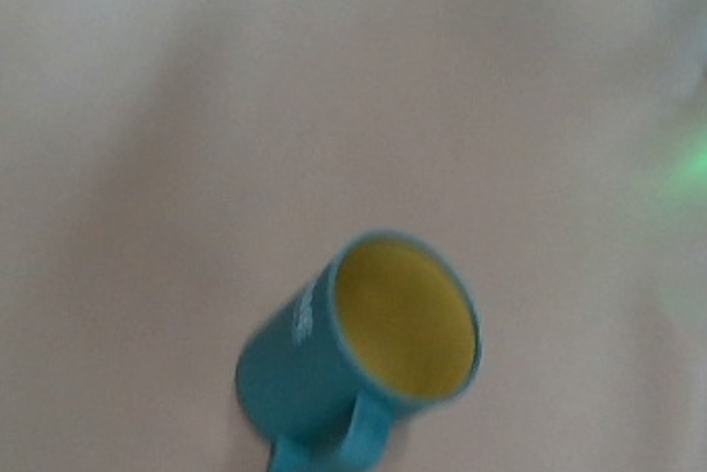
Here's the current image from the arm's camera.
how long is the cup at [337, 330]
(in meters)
Approximately 0.116 meters.
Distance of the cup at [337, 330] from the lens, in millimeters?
Approximately 318 millimeters.
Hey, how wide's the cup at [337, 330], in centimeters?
Approximately 7.0 centimeters.
